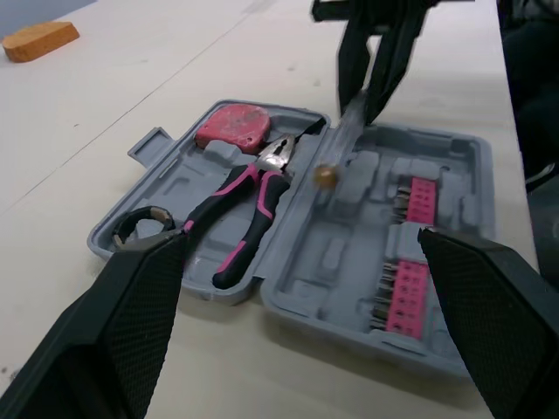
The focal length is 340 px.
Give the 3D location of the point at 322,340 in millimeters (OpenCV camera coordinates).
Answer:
(24, 68, 178)

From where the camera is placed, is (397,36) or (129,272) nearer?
(129,272)

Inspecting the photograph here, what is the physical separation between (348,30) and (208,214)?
14.9 cm

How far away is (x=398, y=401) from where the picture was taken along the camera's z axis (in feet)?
0.504

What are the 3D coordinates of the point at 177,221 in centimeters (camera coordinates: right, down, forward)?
(-6.9, 0.8, 24.1)

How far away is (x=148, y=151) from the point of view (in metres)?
0.286

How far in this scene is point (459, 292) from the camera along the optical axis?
81 mm

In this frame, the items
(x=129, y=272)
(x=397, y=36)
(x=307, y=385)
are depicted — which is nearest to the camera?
(x=129, y=272)

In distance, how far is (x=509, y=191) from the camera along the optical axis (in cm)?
23.3

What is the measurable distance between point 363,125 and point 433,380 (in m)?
0.144

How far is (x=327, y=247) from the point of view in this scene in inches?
8.16

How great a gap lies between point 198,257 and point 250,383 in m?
0.082

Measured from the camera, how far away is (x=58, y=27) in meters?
0.562

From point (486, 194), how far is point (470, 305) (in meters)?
0.177

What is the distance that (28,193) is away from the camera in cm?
29.8

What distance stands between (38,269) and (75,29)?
53.2 centimetres

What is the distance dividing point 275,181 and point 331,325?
4.60 inches

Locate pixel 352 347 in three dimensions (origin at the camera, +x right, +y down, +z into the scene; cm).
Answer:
(3.8, 6.9, 17.0)

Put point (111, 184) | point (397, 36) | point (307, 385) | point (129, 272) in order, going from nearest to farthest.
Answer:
point (129, 272), point (307, 385), point (397, 36), point (111, 184)

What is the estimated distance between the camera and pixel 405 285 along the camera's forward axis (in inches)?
7.13

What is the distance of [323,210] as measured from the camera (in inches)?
8.98

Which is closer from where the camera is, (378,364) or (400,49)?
(378,364)

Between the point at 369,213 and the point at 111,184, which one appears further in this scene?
the point at 111,184
